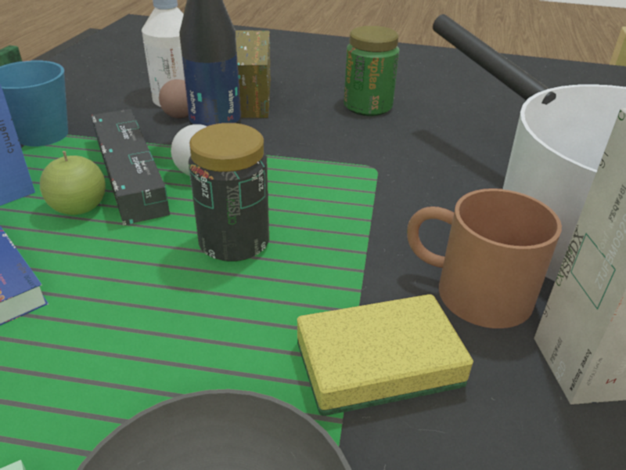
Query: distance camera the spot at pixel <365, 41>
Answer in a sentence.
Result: It's 28.0in away.
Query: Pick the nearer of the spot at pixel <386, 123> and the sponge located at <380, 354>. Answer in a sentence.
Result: The sponge located at <380, 354> is nearer.
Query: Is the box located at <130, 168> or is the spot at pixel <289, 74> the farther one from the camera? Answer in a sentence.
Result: The spot at pixel <289, 74> is more distant.
